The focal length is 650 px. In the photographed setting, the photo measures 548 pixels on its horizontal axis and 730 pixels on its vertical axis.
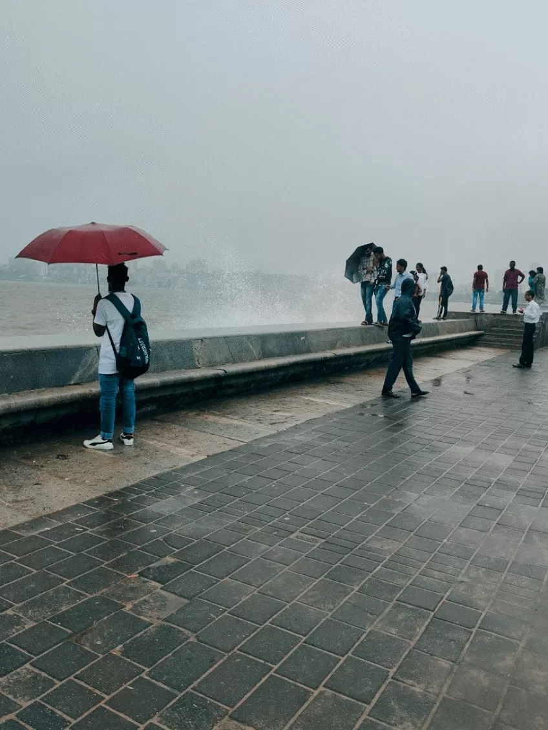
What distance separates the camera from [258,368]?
916cm

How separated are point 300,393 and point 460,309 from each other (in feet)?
52.1

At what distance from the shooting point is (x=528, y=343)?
573 inches

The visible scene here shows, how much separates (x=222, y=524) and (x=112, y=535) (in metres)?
0.74

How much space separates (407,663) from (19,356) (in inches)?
185

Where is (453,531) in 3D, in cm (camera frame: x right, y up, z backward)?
(124, -115, -446)

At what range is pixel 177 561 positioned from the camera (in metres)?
3.84

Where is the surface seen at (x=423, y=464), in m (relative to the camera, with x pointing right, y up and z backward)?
(1.40, -0.94, -6.08)

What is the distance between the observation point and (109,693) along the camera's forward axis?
2643mm

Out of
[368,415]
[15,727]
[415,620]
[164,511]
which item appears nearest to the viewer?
[15,727]

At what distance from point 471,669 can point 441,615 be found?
449 millimetres

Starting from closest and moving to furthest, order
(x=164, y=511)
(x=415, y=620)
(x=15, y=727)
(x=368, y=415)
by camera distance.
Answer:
(x=15, y=727) → (x=415, y=620) → (x=164, y=511) → (x=368, y=415)

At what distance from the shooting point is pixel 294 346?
420 inches

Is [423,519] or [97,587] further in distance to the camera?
[423,519]

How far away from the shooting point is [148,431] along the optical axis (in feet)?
22.5

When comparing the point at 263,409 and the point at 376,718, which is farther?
the point at 263,409

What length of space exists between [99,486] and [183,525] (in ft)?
3.45

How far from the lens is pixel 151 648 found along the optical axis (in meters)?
2.96

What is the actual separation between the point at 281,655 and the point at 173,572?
977mm

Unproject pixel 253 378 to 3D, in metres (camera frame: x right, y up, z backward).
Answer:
(-0.29, -0.20, -9.25)

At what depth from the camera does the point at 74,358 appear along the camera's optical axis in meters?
6.78

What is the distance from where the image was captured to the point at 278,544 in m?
4.14
